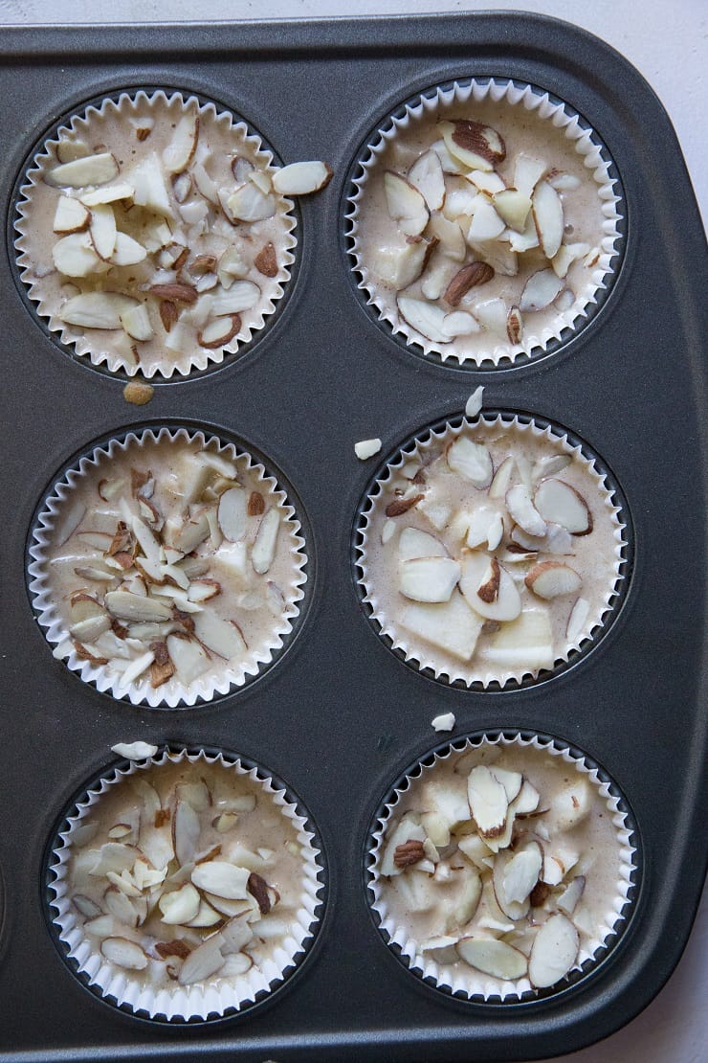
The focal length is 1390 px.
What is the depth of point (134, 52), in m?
0.325
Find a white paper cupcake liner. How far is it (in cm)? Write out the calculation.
Position in the image: (594, 173)
Endpoints: (474, 78), (510, 360)
Span in pixels = √((510 − 474)² + (360 − 78)²) = 284 px
True span ≈ 6.9 cm
Depth = focal length × true span / span in pixels = 1390 × 6.9 / 284 = 33.8 cm
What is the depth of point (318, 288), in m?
0.332
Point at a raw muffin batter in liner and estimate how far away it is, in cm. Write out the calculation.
Position in the image: (483, 221)
Endpoints: (471, 364), (497, 80)
Span in pixels = √((497 − 471)² + (364 − 80)²) = 285 px
True span ≈ 6.9 cm
Depth = focal length × true span / span in pixels = 1390 × 6.9 / 285 = 33.7 cm
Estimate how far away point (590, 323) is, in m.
0.333
